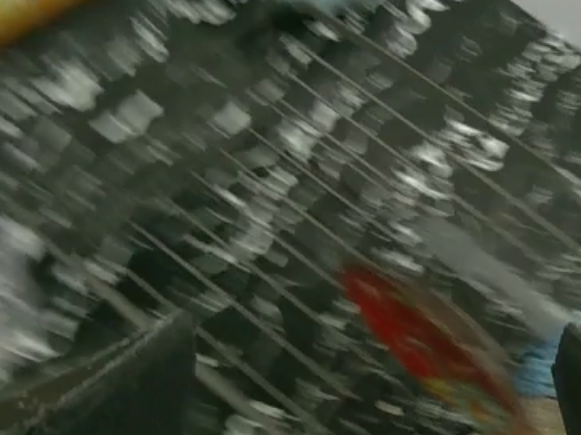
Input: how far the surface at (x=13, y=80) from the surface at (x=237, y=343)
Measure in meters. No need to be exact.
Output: 0.29 meters
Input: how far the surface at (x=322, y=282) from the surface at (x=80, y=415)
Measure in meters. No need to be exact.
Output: 0.39 meters
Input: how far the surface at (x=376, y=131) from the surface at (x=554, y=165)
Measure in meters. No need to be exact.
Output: 0.17 meters
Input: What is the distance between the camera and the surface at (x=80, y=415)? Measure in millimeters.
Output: 97 millimeters
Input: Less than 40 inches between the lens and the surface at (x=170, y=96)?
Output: yes
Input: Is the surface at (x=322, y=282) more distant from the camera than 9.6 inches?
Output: yes
